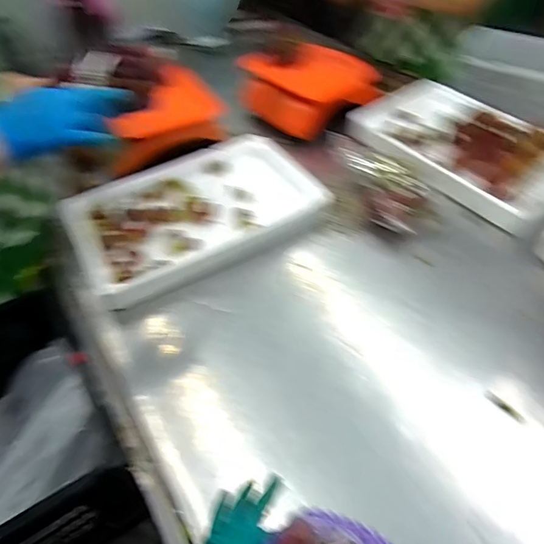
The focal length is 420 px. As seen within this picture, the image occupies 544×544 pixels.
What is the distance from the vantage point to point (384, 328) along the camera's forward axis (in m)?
0.74

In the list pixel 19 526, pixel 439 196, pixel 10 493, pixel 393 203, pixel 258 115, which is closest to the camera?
pixel 19 526

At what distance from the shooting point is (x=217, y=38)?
181.4cm

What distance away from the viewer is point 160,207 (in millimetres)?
918

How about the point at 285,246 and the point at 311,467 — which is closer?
the point at 311,467

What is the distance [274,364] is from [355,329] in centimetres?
15.9

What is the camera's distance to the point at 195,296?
0.77 metres

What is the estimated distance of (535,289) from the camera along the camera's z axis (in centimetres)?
76.3

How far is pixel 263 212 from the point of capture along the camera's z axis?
0.89 m

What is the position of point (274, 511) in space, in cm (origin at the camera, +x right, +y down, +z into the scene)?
(0.3, 30.6, 53.5)

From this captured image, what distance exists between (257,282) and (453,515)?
46.2cm

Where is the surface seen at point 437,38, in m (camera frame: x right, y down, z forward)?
(0.516, -0.727, 1.305)

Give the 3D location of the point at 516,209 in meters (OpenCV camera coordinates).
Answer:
(0.510, -0.131, 0.874)

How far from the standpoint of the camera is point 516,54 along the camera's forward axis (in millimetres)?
2185

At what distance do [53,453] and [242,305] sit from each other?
392 millimetres

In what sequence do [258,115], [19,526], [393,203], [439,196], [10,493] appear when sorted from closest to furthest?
[19,526]
[10,493]
[393,203]
[439,196]
[258,115]

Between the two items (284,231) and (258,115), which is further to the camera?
(258,115)

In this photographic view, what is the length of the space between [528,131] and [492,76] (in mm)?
887

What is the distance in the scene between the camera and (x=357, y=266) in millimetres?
823

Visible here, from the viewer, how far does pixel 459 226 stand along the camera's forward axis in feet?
2.90

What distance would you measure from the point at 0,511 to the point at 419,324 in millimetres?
748

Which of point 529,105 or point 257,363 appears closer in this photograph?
point 257,363

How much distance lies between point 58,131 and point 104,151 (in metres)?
0.44
